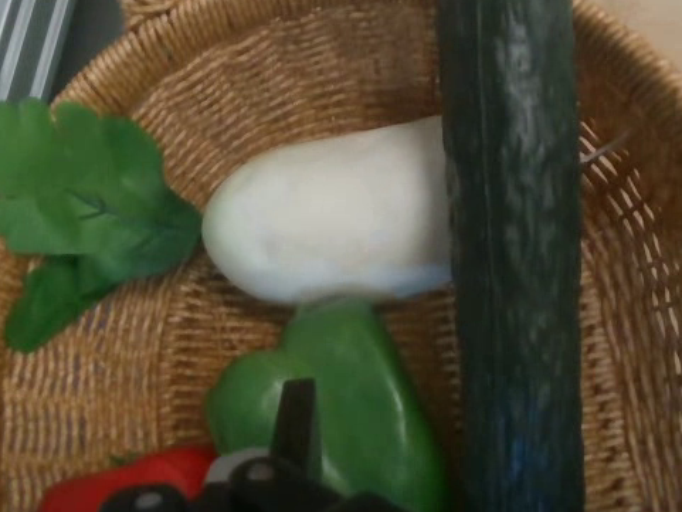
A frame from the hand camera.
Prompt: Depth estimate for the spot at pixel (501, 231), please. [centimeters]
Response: Around 23.6 cm.

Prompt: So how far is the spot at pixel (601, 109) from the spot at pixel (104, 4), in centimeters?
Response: The distance is about 33.5 cm.

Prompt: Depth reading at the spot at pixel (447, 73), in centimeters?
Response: Maybe 24.6 cm.

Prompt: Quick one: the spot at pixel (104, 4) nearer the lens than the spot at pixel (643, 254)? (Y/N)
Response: N.

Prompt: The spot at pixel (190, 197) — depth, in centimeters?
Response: It's roughly 33.4 cm from the lens.

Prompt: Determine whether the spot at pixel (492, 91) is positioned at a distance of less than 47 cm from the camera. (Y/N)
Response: Y.

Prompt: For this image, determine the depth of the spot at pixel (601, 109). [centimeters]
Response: 27.8 cm from the camera.

